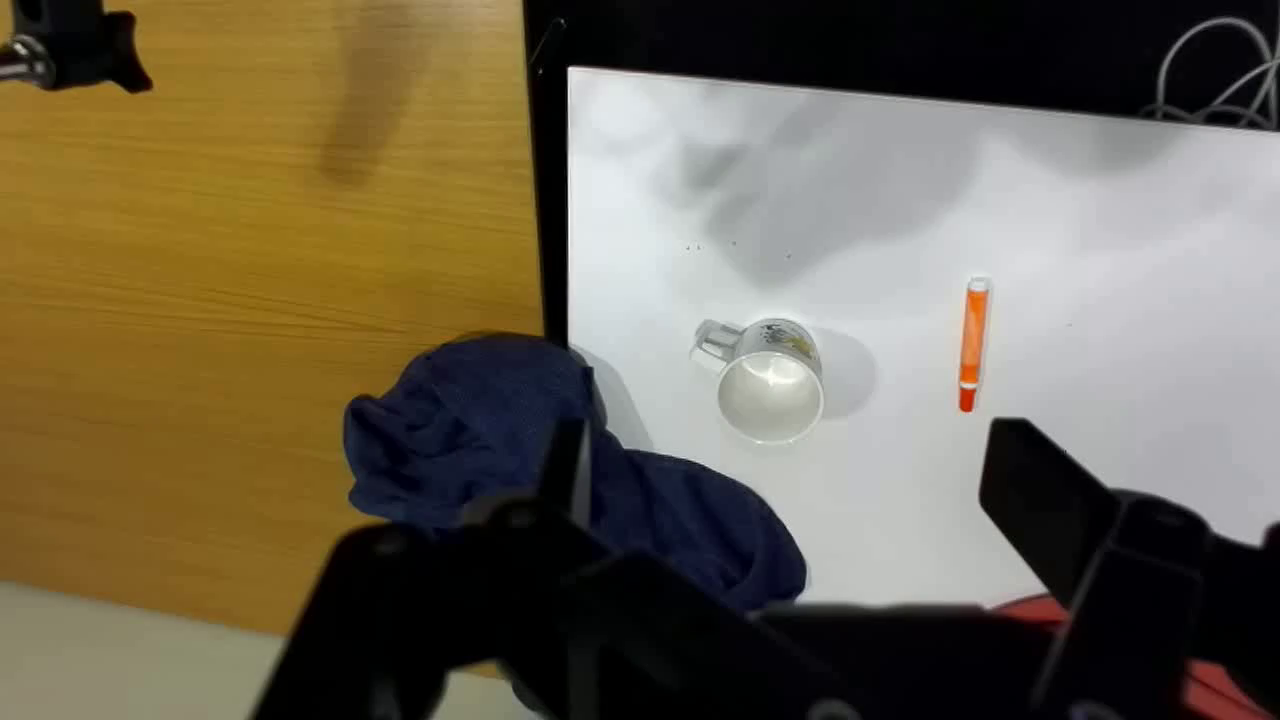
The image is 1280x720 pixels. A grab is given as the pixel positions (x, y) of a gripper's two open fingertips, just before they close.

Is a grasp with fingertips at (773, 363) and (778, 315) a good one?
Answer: Yes

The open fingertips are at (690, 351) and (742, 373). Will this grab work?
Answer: No

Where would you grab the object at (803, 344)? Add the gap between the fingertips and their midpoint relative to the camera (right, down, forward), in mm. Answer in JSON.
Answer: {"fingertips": [[753, 374], [756, 315]], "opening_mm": 59, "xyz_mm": [96, -16, 646]}

